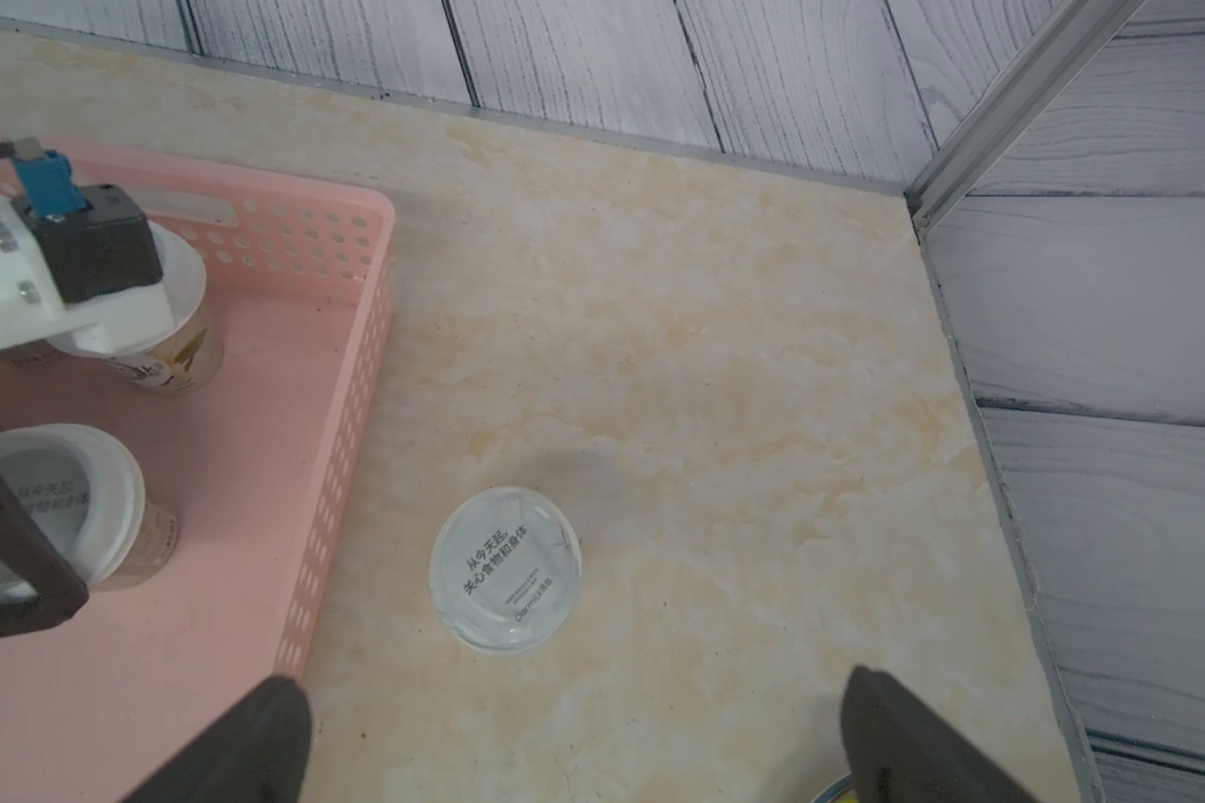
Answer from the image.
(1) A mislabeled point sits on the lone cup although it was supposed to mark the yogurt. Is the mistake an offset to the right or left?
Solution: right
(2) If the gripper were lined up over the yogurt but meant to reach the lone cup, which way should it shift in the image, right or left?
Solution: right
